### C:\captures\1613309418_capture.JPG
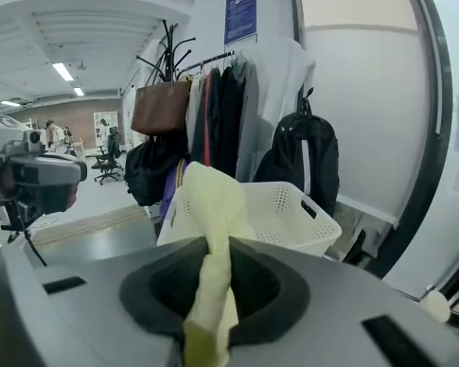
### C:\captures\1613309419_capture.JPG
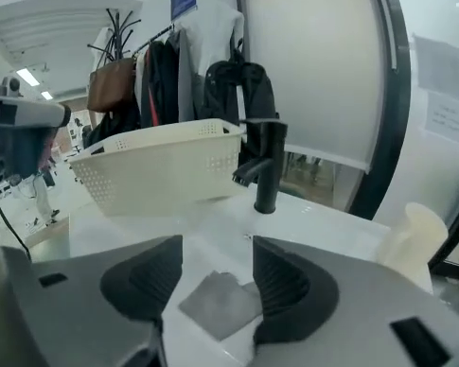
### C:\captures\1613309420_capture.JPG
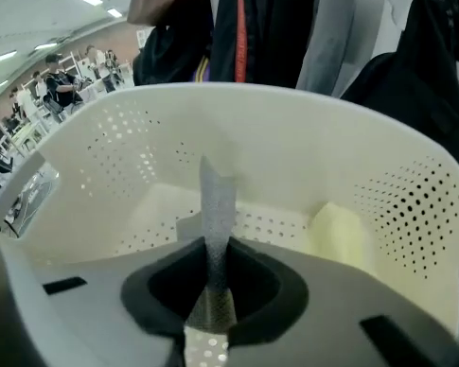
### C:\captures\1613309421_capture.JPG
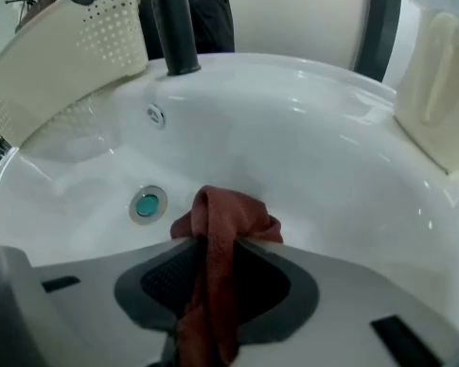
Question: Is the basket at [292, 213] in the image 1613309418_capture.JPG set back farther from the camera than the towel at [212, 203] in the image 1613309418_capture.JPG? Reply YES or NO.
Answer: YES

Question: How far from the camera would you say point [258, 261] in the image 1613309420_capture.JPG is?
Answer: Approximately 7.9 cm

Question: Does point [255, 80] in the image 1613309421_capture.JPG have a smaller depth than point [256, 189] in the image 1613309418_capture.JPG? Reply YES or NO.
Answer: YES

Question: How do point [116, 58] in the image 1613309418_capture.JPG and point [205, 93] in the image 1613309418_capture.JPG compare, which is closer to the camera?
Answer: Point [205, 93] in the image 1613309418_capture.JPG

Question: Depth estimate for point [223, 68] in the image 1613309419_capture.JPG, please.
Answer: Approximately 45.7 cm

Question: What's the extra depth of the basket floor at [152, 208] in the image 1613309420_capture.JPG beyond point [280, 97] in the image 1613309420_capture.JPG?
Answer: Approximately 9.6 cm

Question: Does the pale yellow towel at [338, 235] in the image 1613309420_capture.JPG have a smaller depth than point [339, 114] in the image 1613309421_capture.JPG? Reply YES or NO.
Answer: NO

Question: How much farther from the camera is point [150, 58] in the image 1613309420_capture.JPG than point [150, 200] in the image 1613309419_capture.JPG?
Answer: 7.6 cm

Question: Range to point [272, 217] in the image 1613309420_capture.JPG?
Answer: Approximately 16.6 cm

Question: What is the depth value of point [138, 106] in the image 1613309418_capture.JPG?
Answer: Approximately 63.6 cm

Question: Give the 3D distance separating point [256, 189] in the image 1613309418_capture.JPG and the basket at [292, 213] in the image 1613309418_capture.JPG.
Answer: Approximately 13.3 cm

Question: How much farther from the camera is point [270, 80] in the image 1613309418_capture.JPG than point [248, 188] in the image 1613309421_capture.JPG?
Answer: 39.7 cm

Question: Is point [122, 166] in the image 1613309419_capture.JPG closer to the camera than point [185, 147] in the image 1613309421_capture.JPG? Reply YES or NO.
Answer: NO

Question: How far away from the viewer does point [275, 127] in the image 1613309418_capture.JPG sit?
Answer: Approximately 59.9 cm

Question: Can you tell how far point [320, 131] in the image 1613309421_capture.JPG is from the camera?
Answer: Approximately 8.8 cm

